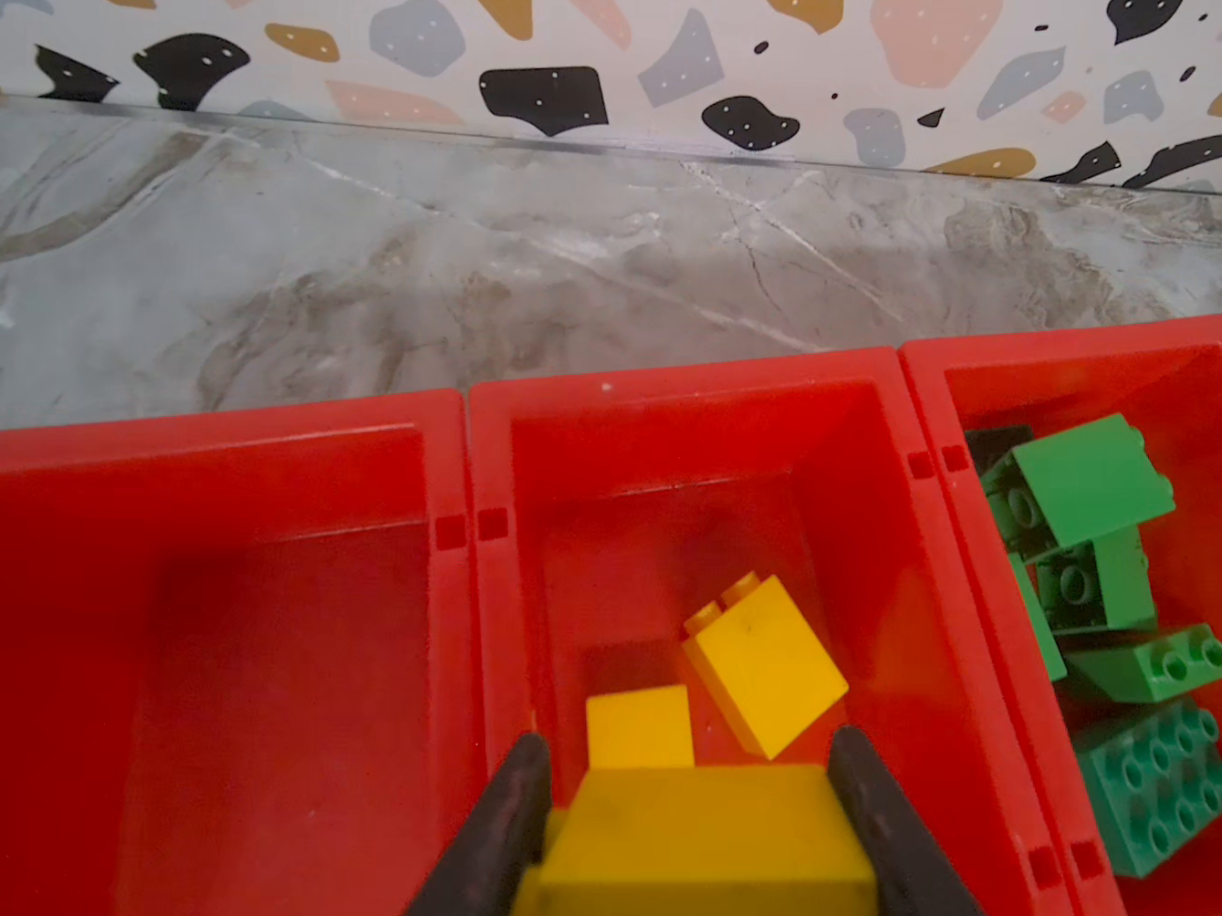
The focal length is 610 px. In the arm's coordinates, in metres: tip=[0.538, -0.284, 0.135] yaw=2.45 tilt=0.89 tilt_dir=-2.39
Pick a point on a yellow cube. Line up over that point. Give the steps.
Yellow cube: pixel (719, 851)
Spot straight below the gripper: (681, 780)
Offset right in the image ~ 0.000 m
Offset up in the image ~ -0.005 m
Image right, in the arm's axes = (cos(yaw), sin(yaw)) = (cos(2.45), sin(2.45)) = (-0.770, 0.638)
Image up, in the arm's axes = (-sin(yaw), cos(yaw)) = (-0.638, -0.770)
Move = offset right * image right + offset up * image up = 0.000 * (-0.770, 0.638) + (-0.005) * (-0.638, -0.770) = (0.003, 0.004) m
Goal = tip + move = (0.538, -0.284) + (0.003, 0.004) = (0.541, -0.280) m
Distance to move = sqrt(0.003**2 + 0.004**2) = 0.005 m
Lined up to begin with (within 0.02 m)? 0.005 < 0.02, so yes
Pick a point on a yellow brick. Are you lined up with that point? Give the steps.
Yellow brick: pixel (767, 672)
Spot straight below the gripper: (681, 780)
Offset right in the image ~ 0.039 m
Offset up in the image ~ 0.020 m
Image right, in the arm's axes = (cos(yaw), sin(yaw)) = (cos(2.45), sin(2.45)) = (-0.770, 0.638)
Image up, in the arm's axes = (-sin(yaw), cos(yaw)) = (-0.638, -0.770)
Move = offset right * image right + offset up * image up = 0.039 * (-0.770, 0.638) + 0.020 * (-0.638, -0.770) = (-0.043, 0.009) m
Goal = tip + move = (0.538, -0.284) + (-0.043, 0.009) = (0.495, -0.275) m
Distance to move = sqrt((-0.043)**2 + 0.009**2) = 0.044 m
Lined up (within 0.02 m)? 0.044 >= 0.02, so no
